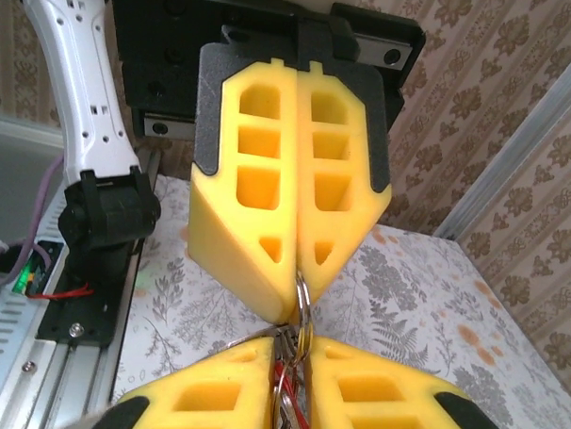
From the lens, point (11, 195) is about 49 cm away.
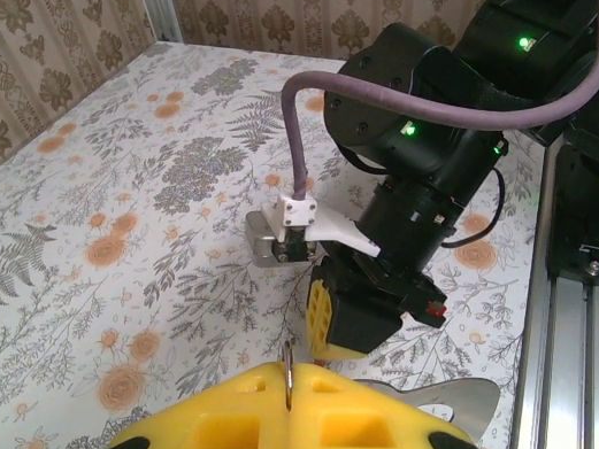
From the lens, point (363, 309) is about 30 cm away.
